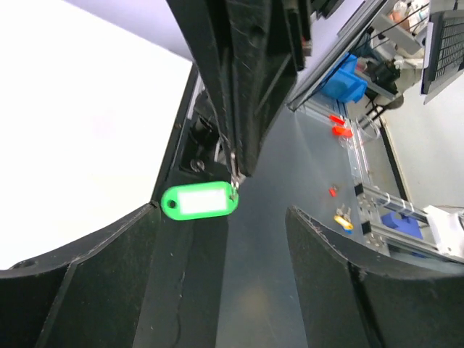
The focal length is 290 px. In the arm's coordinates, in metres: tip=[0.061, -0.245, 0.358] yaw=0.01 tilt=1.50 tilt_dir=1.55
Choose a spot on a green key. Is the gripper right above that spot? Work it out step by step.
Green key: at (199, 201)
Going straight down, the gripper lands at: (119, 310)
Error right in the picture ~ -0.005 m (measured parallel to the ground, though from here the point appears right of the landing spot)
Error up in the picture ~ 0.014 m
Picture right, in the arm's axes = (cos(yaw), sin(yaw)) = (cos(0.01), sin(0.01)) = (1.000, 0.010)
Picture up, in the arm's axes = (-sin(yaw), cos(yaw)) = (-0.010, 1.000)
Move = error right * picture right + error up * picture up = -0.005 * (1.000, 0.010) + 0.014 * (-0.010, 1.000) = (-0.005, 0.014) m
Target = tip + move = (0.061, -0.245) + (-0.005, 0.014) = (0.056, -0.231) m
Distance to move = sqrt((-0.005)**2 + 0.014**2) = 0.015 m
Lined up (within 0.02 m)? 0.015 < 0.02, so yes
